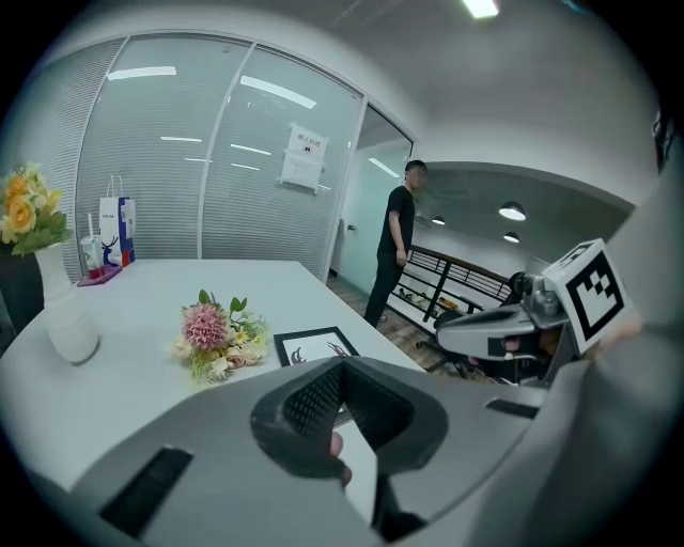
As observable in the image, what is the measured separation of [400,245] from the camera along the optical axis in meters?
1.24

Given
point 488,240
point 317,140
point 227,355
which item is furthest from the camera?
point 488,240

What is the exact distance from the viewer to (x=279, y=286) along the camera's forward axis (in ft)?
1.87

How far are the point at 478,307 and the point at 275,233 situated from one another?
201.3cm

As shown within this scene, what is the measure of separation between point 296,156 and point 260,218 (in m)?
0.59

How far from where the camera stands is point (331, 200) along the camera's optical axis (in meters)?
1.46

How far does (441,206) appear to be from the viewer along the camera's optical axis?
4903 millimetres

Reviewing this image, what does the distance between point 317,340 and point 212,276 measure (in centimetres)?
49.4

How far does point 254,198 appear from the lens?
1087 mm

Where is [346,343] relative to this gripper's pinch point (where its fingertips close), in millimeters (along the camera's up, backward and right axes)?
(-103, -234, 2)

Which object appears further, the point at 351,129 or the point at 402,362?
the point at 351,129

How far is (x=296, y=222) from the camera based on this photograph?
1.35m

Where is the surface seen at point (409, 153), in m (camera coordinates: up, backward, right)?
(1.630, -1.787, 0.910)

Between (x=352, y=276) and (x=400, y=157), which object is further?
(x=352, y=276)

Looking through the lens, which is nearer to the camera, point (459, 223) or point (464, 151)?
point (464, 151)

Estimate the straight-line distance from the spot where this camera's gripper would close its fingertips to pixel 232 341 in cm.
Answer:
24.8

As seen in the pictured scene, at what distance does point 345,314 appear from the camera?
0.48 meters

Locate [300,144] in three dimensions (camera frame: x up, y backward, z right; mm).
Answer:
(1063, -1097, -342)

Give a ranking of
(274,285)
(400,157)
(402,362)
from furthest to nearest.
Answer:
(400,157)
(274,285)
(402,362)

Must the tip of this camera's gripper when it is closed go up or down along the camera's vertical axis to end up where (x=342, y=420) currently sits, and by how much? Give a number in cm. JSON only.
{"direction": "down", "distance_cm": 16.6}

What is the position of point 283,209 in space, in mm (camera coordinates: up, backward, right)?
(532, -1249, -489)

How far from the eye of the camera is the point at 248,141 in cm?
88.7

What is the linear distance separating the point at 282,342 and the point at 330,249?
4.600ft

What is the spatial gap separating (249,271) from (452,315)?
1676mm

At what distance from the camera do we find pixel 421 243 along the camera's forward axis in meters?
5.95

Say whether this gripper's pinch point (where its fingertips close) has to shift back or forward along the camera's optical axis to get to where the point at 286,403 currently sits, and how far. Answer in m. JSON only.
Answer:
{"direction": "back", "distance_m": 0.055}

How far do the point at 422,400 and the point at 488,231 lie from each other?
6.26 metres
